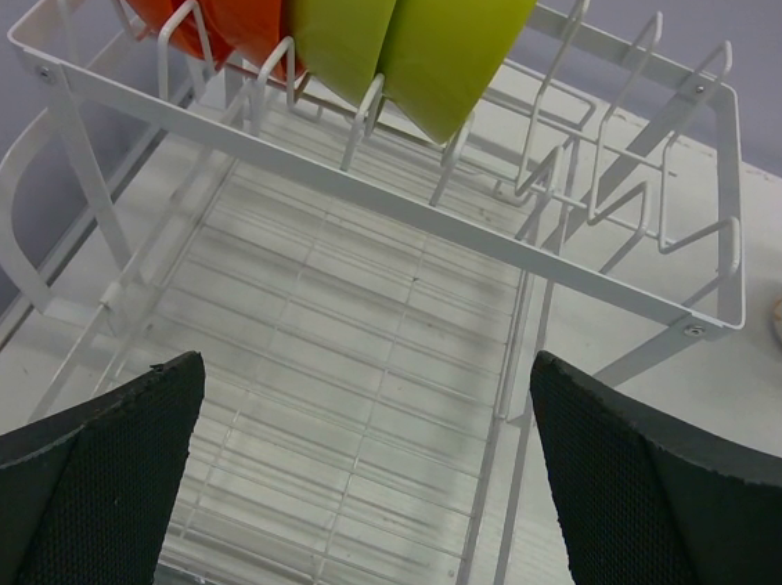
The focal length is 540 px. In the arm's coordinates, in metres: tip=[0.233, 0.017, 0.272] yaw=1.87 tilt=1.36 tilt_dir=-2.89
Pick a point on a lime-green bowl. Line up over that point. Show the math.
Lime-green bowl: pixel (460, 14)
Going straight down, the gripper lands at: (298, 519)
Gap right in the picture ≈ 0.022 m
Gap up in the picture ≈ 0.111 m
Picture right, in the arm's axes = (cos(yaw), sin(yaw)) = (cos(1.87), sin(1.87)) = (-0.295, 0.956)
Picture up, in the arm's axes = (-sin(yaw), cos(yaw)) = (-0.956, -0.295)
Move = gap right * picture right + gap up * picture up = 0.022 * (-0.295, 0.956) + 0.111 * (-0.956, -0.295) = (-0.113, -0.012) m
New position = tip + move = (0.233, 0.017) + (-0.113, -0.012) = (0.120, 0.005) m
Length of the move = sqrt((-0.113)^2 + (-0.012)^2) = 0.114 m
Lined up already (within 0.02 m)? 0.114 >= 0.02, so no
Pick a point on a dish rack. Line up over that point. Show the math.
Dish rack: pixel (346, 263)
Going straight down, the gripper lands at: (298, 519)
Gap right in the picture ≈ 0.025 m
Gap up in the picture ≈ 0.208 m
Picture right, in the arm's axes = (cos(yaw), sin(yaw)) = (cos(1.87), sin(1.87)) = (-0.295, 0.956)
Picture up, in the arm's axes = (-sin(yaw), cos(yaw)) = (-0.956, -0.295)
Move = gap right * picture right + gap up * picture up = 0.025 * (-0.295, 0.956) + 0.208 * (-0.956, -0.295) = (-0.206, -0.037) m
New position = tip + move = (0.233, 0.017) + (-0.206, -0.037) = (0.027, -0.020) m
Length of the move = sqrt((-0.206)^2 + (-0.037)^2) = 0.209 m
Lined up already (within 0.02 m)? 0.209 >= 0.02, so no
